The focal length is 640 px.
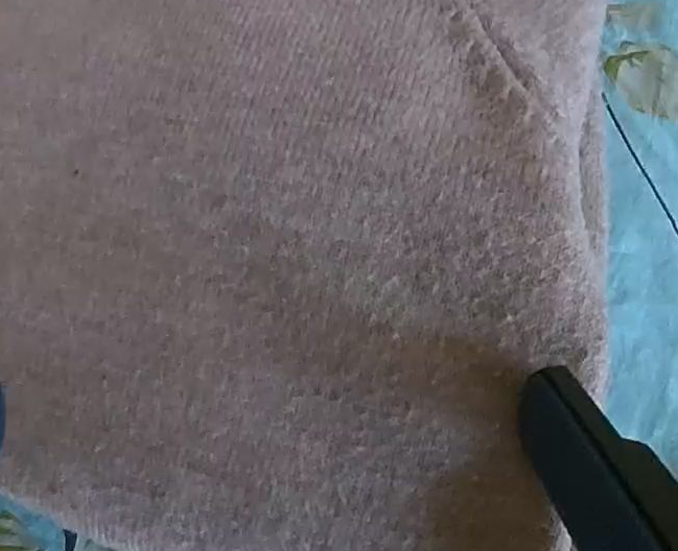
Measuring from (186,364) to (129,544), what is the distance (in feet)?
0.142

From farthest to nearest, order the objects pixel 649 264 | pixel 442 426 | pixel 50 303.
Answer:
pixel 649 264, pixel 50 303, pixel 442 426

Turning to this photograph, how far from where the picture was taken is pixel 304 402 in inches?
5.15

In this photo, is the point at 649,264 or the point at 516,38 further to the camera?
the point at 649,264

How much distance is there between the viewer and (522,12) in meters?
0.151

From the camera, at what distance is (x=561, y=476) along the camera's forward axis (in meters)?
0.100

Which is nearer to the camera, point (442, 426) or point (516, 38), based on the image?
point (442, 426)

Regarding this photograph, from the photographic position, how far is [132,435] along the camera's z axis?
13.5 cm

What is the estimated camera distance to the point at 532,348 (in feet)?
0.408

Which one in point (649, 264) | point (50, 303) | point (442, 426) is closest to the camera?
point (442, 426)

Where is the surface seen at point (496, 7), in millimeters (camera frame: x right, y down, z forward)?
(41, -66, 151)

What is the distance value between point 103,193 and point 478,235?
8.6 centimetres

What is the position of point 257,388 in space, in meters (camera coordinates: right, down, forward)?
(-0.016, 0.023, 0.133)

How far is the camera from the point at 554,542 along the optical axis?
11.2 centimetres

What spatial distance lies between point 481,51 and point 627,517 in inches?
4.27

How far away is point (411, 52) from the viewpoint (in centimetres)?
14.7

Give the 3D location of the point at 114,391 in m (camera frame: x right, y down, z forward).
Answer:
(-0.049, 0.027, 0.138)

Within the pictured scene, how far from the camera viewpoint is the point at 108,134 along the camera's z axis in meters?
0.149

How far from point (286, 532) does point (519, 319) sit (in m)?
0.062

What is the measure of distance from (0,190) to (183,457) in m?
0.084

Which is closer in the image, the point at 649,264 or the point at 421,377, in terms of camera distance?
the point at 421,377

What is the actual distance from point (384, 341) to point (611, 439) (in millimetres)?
51

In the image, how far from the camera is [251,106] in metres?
0.145
